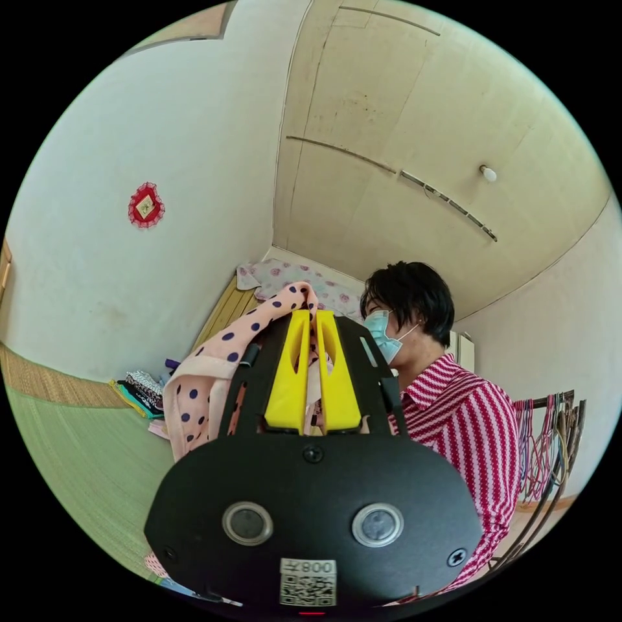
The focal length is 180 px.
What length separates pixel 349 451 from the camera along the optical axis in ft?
0.156

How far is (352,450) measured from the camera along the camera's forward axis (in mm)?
48

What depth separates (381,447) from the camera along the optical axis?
1.88 inches
